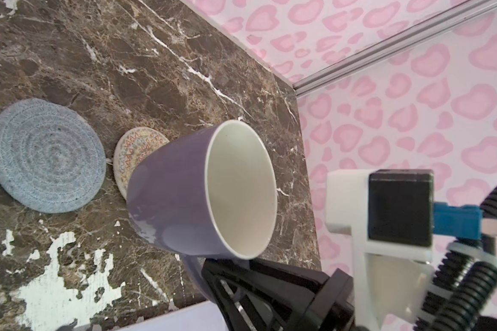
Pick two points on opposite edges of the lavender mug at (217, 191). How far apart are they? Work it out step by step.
Physical size ~ 10.7 cm
Edges: (156, 246), (266, 149)
Size in the image = sqrt((266 - 156)**2 + (246 - 149)**2) = 147 px
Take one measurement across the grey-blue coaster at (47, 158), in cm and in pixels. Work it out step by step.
Physical size ~ 10.3 cm
Edges: (27, 206), (66, 107)
Size in the image = sqrt((66 - 27)**2 + (206 - 107)**2) = 106 px
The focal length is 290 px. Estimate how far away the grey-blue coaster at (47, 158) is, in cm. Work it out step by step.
Depth = focal length * physical size / size in the image = 290 * 10.3 / 106 = 28.2 cm
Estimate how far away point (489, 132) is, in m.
0.592
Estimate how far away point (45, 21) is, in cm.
31.1
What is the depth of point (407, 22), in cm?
66.4
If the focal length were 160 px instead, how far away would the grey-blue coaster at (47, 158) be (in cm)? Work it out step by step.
Depth = focal length * physical size / size in the image = 160 * 10.3 / 106 = 15.5 cm
